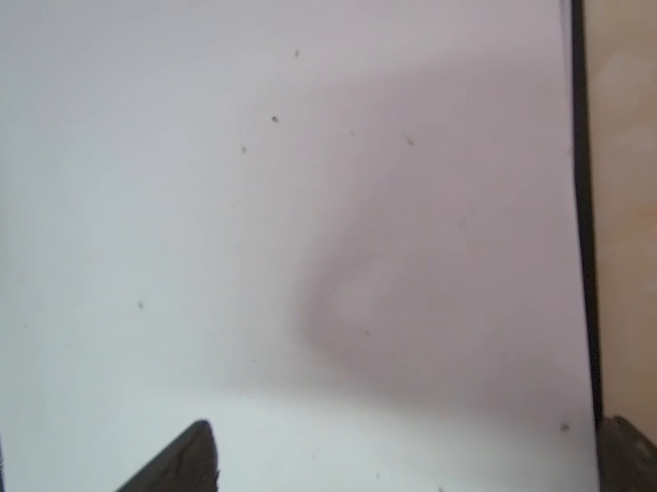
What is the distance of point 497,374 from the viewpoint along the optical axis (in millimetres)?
106

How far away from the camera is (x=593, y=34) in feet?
0.276

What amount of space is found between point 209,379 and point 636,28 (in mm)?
157

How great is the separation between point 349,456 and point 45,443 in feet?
0.414

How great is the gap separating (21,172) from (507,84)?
0.168m

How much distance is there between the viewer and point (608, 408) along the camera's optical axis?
96 millimetres

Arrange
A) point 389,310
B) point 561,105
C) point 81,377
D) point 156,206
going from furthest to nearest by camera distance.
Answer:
point 81,377
point 156,206
point 389,310
point 561,105

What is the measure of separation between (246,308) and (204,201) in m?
0.034

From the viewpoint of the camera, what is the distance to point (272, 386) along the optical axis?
13.8 centimetres

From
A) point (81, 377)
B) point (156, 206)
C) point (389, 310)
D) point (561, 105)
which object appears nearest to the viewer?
point (561, 105)

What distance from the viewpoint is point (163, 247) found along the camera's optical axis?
14.3cm

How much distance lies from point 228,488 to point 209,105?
0.120 metres

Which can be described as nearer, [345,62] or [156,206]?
[345,62]

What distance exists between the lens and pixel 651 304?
8.8 centimetres

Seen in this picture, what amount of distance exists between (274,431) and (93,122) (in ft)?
0.367

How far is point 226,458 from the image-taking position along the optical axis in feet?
0.494

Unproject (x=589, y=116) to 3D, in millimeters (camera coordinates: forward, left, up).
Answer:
(88, -65, 30)

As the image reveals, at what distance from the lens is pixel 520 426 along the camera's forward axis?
10.6cm

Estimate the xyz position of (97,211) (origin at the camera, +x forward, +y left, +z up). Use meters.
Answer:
(0.152, 0.075, 0.012)

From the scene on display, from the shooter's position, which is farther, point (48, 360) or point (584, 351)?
point (48, 360)

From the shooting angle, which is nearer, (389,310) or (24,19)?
(389,310)

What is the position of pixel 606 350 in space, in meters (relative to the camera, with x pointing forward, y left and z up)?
(0.094, -0.072, -0.026)

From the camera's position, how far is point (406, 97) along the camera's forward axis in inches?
4.02
